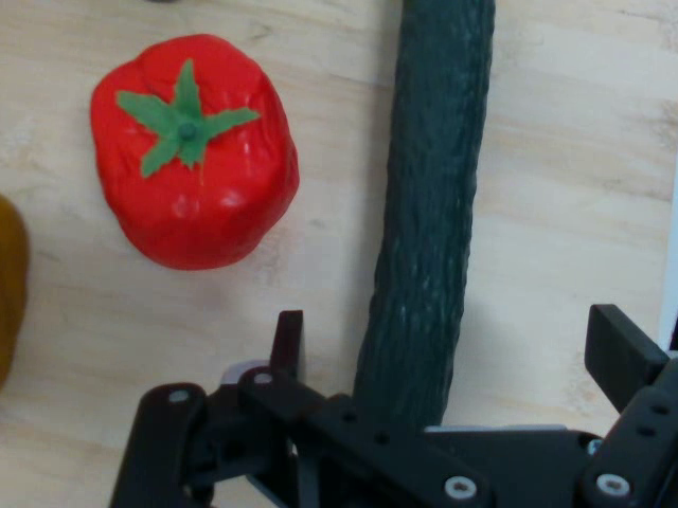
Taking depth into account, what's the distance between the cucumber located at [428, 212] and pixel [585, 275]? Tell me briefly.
Around 8.5 cm, point to point.
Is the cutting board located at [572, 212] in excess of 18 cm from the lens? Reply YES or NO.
YES
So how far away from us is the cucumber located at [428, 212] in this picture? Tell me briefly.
23.8 cm.
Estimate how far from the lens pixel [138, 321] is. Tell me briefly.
I'd say 25.6 cm.
